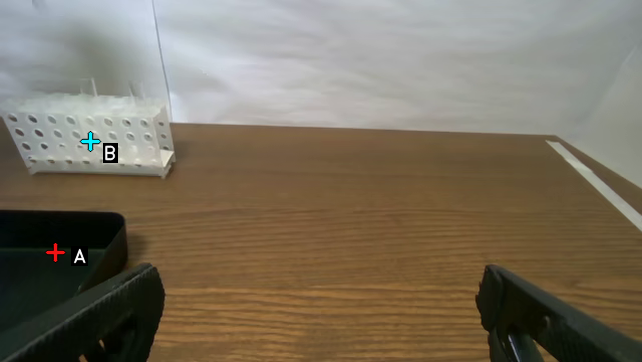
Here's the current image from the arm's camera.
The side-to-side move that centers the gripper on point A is 11 inches left.
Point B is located 18 inches from the end effector's fingertips.
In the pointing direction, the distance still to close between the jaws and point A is 7 inches.
